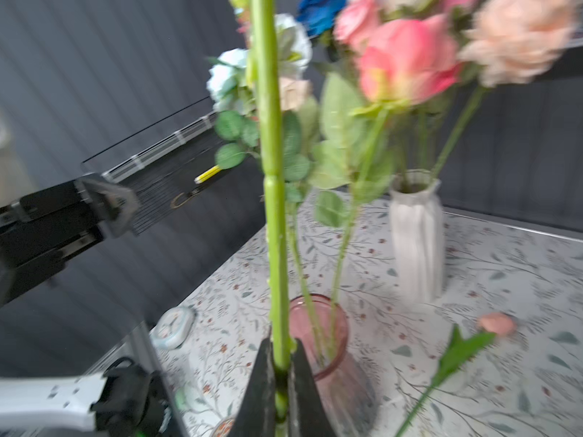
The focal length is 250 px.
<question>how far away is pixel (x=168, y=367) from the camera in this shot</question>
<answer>approx. 58.0 cm</answer>
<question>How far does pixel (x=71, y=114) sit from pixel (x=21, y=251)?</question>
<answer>approx. 47.4 cm</answer>
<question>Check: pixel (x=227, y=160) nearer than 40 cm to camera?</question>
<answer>yes</answer>
